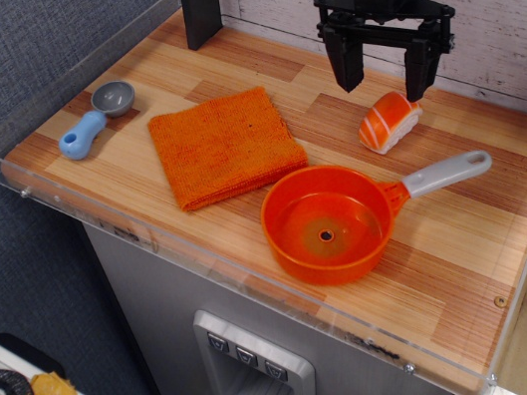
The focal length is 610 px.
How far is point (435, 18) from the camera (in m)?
0.384
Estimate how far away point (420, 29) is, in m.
0.396
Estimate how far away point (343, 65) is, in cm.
43.8
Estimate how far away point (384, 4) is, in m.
0.393
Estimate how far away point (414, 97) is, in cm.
42.1
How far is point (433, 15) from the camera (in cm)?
38.4
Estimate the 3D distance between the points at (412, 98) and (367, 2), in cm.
7.4
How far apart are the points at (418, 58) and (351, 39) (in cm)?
5.7
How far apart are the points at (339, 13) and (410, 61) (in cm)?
6.7
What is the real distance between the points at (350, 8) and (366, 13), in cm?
1.4
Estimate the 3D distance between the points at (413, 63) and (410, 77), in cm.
1.2
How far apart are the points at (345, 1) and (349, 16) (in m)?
0.017
